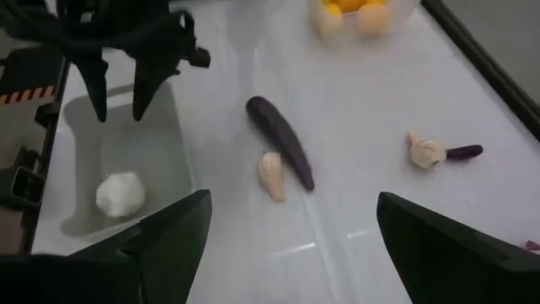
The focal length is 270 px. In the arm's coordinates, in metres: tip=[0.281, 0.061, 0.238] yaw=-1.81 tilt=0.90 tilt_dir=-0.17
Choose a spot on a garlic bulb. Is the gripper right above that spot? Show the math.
Garlic bulb: at (271, 165)
Spot straight below the gripper: (297, 277)
Gap right in the image ≈ -0.029 m
Gap up in the image ≈ 0.131 m
Image right, in the arm's axes = (cos(yaw), sin(yaw)) = (cos(-1.81), sin(-1.81)) = (-0.237, -0.972)
Image up, in the arm's axes = (-sin(yaw), cos(yaw)) = (0.972, -0.237)
Move = gap right × image right + gap up × image up = -0.029 × (-0.237, -0.972) + 0.131 × (0.972, -0.237) = (0.134, -0.003) m
Goal = tip + move = (0.281, 0.061) + (0.134, -0.003) = (0.415, 0.058) m
Length of the move = √(0.134² + (-0.003)²) = 0.134 m
Lined up (within 0.02 m)? 0.134 ≥ 0.02, so no
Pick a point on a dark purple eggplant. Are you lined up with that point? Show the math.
Dark purple eggplant: at (272, 125)
Spot straight below the gripper: (297, 277)
Gap right in the image ≈ -0.026 m
Gap up in the image ≈ 0.196 m
Image right, in the arm's axes = (cos(yaw), sin(yaw)) = (cos(-1.81), sin(-1.81)) = (-0.237, -0.972)
Image up, in the arm's axes = (-sin(yaw), cos(yaw)) = (0.972, -0.237)
Move = gap right × image right + gap up × image up = -0.026 × (-0.237, -0.972) + 0.196 × (0.972, -0.237) = (0.197, -0.021) m
Goal = tip + move = (0.281, 0.061) + (0.197, -0.021) = (0.478, 0.040) m
Length of the move = √(0.197² + (-0.021)²) = 0.198 m
Lined up (within 0.02 m)? 0.198 ≥ 0.02, so no
